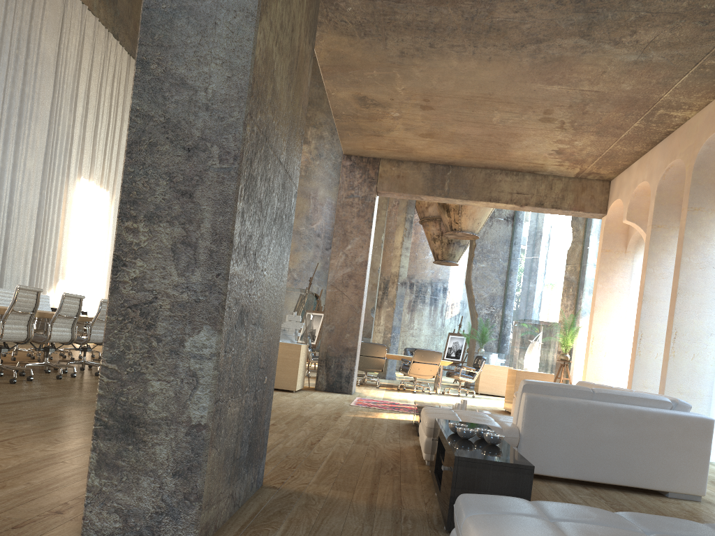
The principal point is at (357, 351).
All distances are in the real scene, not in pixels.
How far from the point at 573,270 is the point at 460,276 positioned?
32.6 feet

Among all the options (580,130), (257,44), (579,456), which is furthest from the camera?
(580,130)

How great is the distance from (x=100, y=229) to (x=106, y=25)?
5675 mm

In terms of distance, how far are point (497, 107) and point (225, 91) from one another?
588cm

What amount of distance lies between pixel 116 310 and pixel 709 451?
4.10 m

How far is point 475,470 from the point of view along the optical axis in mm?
2858

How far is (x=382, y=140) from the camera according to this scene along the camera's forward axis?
9.04m

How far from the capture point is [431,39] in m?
5.95

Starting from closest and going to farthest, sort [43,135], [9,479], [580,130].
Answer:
[9,479] → [580,130] → [43,135]

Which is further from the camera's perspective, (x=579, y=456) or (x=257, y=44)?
(x=579, y=456)

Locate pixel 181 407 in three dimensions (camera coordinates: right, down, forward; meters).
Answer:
(-0.65, 0.21, 2.26)

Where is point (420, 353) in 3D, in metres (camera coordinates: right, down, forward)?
(1.23, 0.05, 11.91)

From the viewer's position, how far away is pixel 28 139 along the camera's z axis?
46.7 ft

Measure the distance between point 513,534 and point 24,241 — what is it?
1560 centimetres

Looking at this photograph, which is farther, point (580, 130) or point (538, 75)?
point (580, 130)

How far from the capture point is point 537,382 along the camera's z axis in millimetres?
4611

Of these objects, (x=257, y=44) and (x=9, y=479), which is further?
(x=9, y=479)

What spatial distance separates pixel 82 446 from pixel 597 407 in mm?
3502

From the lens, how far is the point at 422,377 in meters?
12.2

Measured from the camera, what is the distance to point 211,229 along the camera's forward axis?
2254 mm

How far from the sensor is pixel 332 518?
2.90 metres

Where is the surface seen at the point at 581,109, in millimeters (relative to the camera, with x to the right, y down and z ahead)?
(2614, -2807, 7144)

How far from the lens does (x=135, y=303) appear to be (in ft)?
7.46
